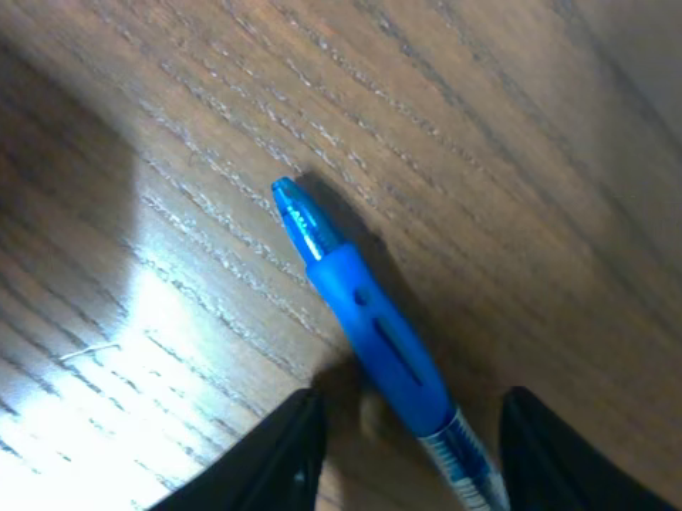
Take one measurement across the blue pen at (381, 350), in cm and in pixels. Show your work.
Physical size ≈ 1.2 cm
Edge pixels: (362, 363), (413, 331)
Size in pixels = √((413 − 362)² + (363 − 331)²) = 60 px
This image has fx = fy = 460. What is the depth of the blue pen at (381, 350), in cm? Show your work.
Distance = focal length × physical size / size in pixels = 460 × 1.2 / 60 = 9.2 cm
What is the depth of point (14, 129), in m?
0.09
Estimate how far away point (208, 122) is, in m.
0.09
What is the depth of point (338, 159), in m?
0.09
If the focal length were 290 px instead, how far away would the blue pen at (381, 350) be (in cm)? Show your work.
Distance = focal length × physical size / size in pixels = 290 × 1.2 / 60 = 5.8 cm
